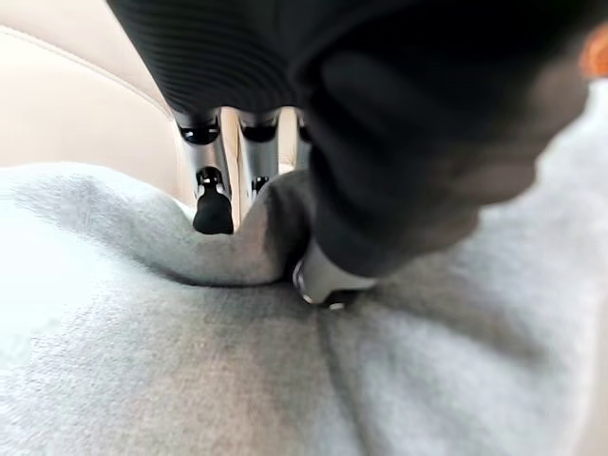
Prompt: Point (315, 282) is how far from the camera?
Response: The distance from the camera to point (315, 282) is 92 millimetres.

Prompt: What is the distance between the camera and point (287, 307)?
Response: The z-distance from the camera to point (287, 307) is 104 millimetres.

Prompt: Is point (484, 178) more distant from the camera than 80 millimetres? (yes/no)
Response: No.

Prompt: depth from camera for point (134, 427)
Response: The scene depth at point (134, 427) is 78 millimetres.

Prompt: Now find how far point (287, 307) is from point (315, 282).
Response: The distance from point (315, 282) to point (287, 307) is 18 millimetres.

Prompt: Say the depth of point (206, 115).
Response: The photo places point (206, 115) at a depth of 107 millimetres.

